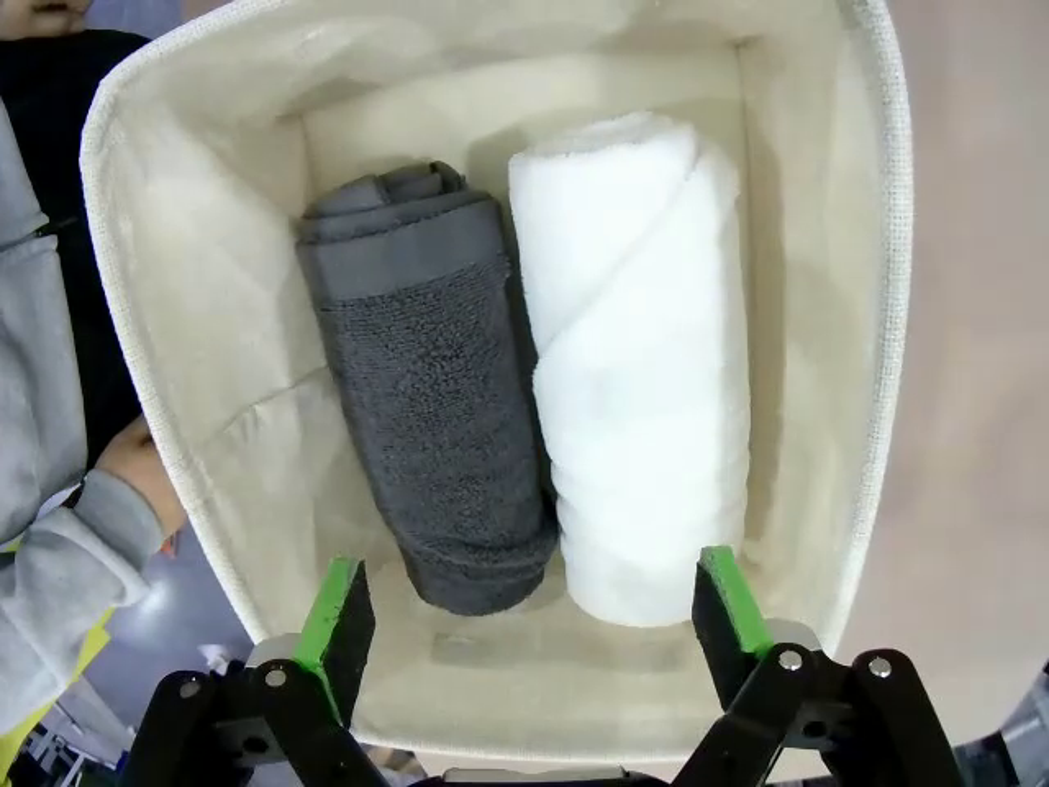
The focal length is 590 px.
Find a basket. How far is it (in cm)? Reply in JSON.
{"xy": [163, 230], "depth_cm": 17.0}
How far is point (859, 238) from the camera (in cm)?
13.8
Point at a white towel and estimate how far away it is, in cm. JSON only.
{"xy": [640, 359], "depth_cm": 20.4}
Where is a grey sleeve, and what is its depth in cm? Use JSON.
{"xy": [64, 568], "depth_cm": 30.7}
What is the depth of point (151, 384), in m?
0.163
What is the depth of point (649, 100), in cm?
22.5
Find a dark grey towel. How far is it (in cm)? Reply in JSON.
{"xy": [436, 395], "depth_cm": 22.2}
